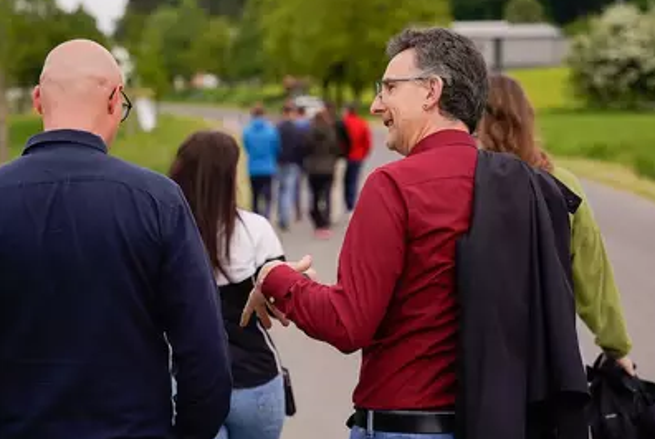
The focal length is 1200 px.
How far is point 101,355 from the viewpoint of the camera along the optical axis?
8.94 ft

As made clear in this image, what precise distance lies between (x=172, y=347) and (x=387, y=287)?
1.74 feet

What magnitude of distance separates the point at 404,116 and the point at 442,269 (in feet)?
1.30

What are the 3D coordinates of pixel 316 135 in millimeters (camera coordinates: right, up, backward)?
(-152, 1196, -17043)

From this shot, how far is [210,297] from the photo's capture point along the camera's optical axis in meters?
2.87

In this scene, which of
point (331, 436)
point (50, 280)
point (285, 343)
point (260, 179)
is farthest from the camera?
point (260, 179)

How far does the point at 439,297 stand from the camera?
9.18 feet

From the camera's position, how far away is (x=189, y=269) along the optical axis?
2776 millimetres

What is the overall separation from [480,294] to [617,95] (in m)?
63.1

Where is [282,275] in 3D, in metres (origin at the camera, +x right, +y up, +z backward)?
(-0.11, -0.14, -2.94)

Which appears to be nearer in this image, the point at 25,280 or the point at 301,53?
the point at 25,280

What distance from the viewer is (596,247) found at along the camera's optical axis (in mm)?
4185

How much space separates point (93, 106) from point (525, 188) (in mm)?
1029

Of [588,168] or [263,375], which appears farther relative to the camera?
[588,168]

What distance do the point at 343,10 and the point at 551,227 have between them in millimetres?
63641

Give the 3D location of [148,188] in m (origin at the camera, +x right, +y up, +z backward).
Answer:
(-0.41, 0.07, -2.74)

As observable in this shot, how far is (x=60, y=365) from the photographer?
107 inches

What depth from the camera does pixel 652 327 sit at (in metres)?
9.88

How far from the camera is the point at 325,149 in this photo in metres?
16.7

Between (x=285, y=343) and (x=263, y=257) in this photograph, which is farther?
(x=285, y=343)

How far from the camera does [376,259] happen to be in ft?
9.05

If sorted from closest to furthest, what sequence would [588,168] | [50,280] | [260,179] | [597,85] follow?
[50,280]
[260,179]
[588,168]
[597,85]

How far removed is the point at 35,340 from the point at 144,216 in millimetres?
372
